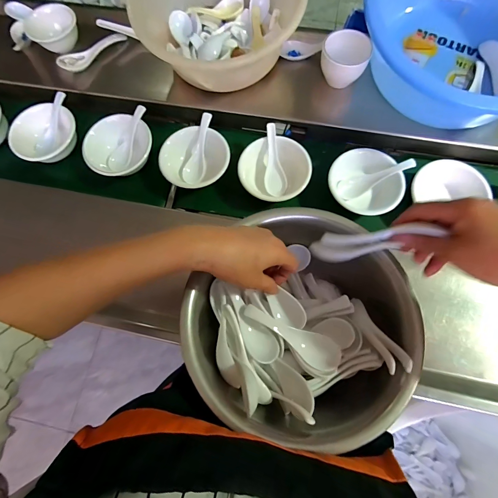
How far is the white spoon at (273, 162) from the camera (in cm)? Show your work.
Edges: (274, 123), (274, 197)
Real size across the view ≈ 12.1 cm
Apparent size = 197 − 123 = 74 px
Focal length ≈ 290 px
Depth = focal length × real size ÷ apparent size = 290 × 12.1 ÷ 74 = 47.4 cm
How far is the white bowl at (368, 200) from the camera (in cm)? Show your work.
Edges: (327, 181), (406, 181)
Real size across the view ≈ 12.7 cm
Apparent size = 406 − 327 = 79 px
Depth = focal length × real size ÷ apparent size = 290 × 12.7 ÷ 79 = 46.6 cm
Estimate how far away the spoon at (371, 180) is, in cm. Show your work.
Edges: (338, 194), (415, 163)
Real size across the view ≈ 13.4 cm
Apparent size = √((415 − 338)² + (194 − 163)²) = 83 px
Depth = focal length × real size ÷ apparent size = 290 × 13.4 ÷ 83 = 46.8 cm
